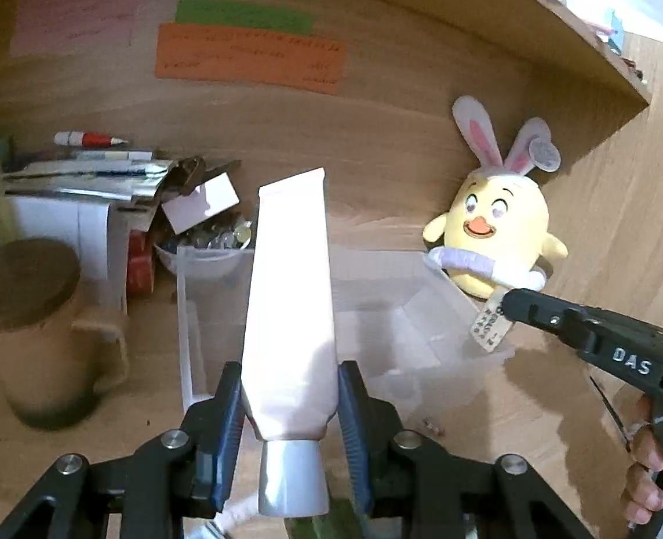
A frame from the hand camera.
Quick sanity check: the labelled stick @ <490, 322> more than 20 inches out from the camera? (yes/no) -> no
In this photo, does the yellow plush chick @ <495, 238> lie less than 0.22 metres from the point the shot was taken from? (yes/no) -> no
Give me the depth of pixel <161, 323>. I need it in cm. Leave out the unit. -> 30.8
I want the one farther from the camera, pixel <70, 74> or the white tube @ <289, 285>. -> pixel <70, 74>
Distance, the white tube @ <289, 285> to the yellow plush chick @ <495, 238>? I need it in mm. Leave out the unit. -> 363
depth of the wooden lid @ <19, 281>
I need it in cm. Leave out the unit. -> 14.8
